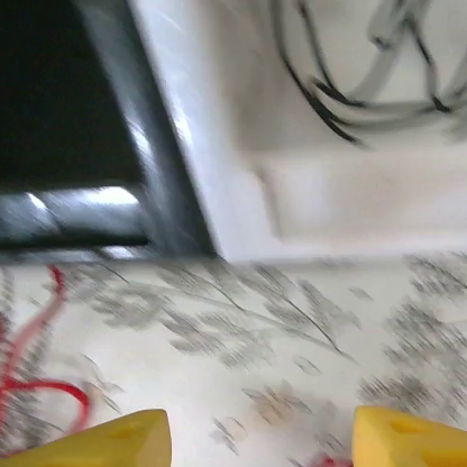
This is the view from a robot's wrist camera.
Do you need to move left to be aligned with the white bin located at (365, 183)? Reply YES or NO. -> NO
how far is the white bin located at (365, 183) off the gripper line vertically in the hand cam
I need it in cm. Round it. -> up by 5
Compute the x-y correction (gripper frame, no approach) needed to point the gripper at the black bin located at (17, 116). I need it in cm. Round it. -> left by 9 and up by 5
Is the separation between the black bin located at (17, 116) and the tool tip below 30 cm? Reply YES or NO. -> YES
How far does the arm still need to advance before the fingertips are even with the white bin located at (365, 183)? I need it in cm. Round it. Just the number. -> 3
